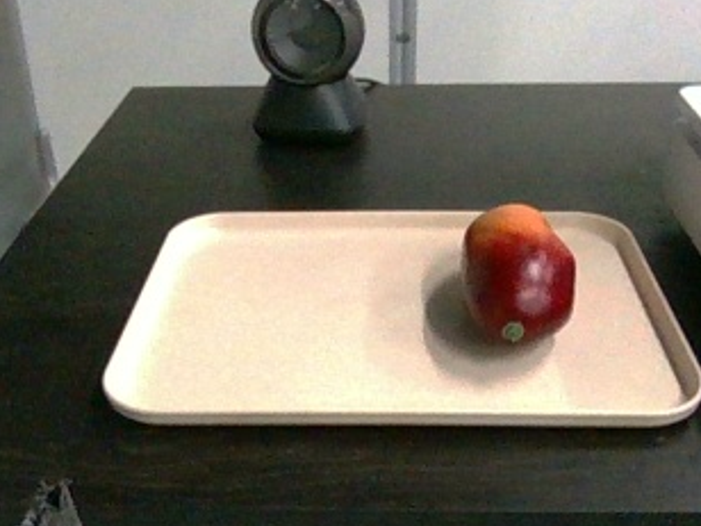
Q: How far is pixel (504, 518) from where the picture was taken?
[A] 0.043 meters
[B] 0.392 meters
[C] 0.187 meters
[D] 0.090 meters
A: [B]
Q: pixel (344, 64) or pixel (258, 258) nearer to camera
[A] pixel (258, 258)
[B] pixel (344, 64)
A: [A]
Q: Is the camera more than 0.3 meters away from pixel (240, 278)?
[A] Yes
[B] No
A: [A]
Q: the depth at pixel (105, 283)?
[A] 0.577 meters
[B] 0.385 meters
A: [A]
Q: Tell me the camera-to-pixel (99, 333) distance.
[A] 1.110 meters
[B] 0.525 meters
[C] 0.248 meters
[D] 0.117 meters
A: [B]
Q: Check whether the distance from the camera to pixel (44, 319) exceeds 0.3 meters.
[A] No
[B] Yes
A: [B]
